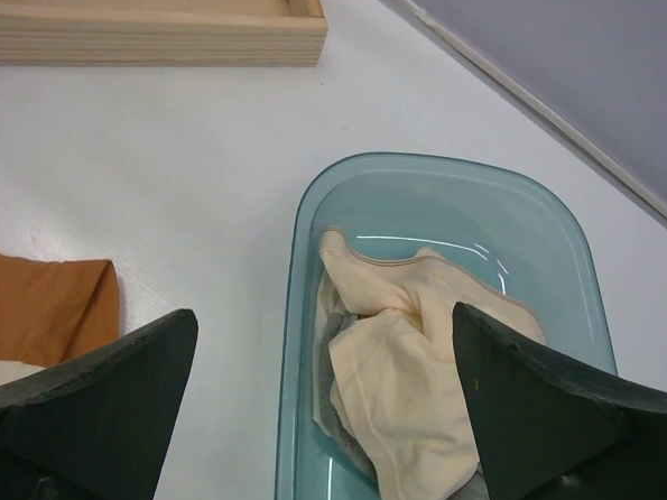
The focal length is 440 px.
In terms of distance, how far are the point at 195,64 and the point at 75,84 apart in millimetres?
111

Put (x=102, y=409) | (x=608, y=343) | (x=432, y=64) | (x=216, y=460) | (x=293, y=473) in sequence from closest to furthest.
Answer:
(x=102, y=409), (x=293, y=473), (x=216, y=460), (x=608, y=343), (x=432, y=64)

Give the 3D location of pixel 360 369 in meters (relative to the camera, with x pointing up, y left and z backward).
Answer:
(-0.083, -0.019, -0.308)

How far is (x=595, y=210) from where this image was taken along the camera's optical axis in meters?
0.521

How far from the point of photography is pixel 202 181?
40.3cm

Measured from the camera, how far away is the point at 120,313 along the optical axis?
33.0cm

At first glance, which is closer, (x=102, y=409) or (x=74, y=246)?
(x=102, y=409)

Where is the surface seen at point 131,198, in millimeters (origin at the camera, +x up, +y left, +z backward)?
(43, 172, -380)

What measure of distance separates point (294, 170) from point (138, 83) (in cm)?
16.9

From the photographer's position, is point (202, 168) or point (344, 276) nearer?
point (344, 276)

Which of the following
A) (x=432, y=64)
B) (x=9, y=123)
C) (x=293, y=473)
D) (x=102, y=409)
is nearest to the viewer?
(x=102, y=409)

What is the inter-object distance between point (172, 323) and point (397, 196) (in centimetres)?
28.4

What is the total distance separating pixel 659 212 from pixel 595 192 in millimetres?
104

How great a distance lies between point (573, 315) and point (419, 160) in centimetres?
18.2

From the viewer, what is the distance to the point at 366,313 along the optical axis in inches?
13.62

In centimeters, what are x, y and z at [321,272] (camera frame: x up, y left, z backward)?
(-1.9, 1.0, -36.5)

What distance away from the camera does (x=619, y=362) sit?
1.470 feet

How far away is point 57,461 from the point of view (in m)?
0.078

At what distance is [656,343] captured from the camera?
0.471m

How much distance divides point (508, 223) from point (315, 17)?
0.276 meters

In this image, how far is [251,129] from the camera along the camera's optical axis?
438 mm

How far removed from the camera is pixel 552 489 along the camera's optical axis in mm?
78
